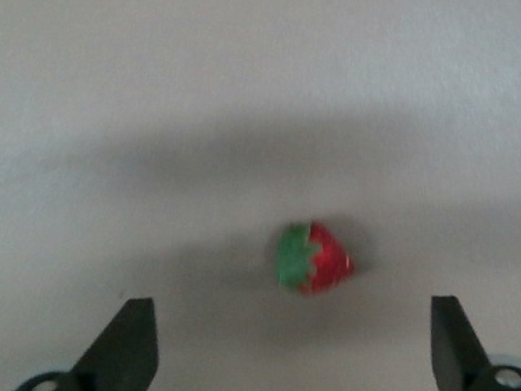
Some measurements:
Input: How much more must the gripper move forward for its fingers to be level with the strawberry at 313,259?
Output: 8.3 centimetres
